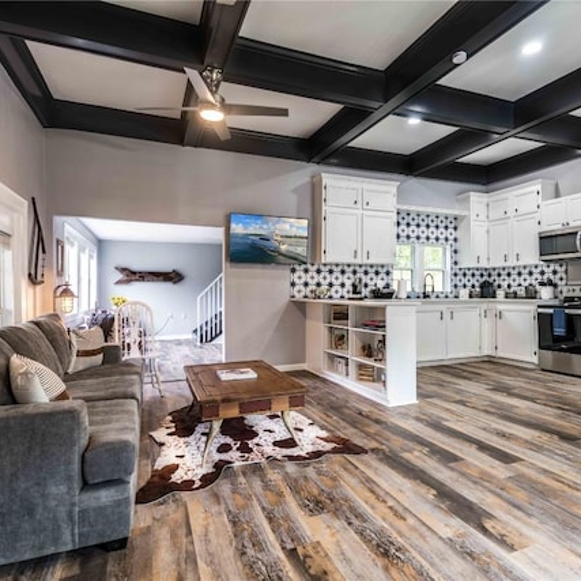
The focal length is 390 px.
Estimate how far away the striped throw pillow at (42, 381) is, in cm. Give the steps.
Edges: (10, 385), (66, 385)
True size ≈ 26.5 cm
Apparent size = 66 - 10 = 56 px
Distance = focal length · true size / apparent size = 390 · 26.5 / 56 = 184.6 cm
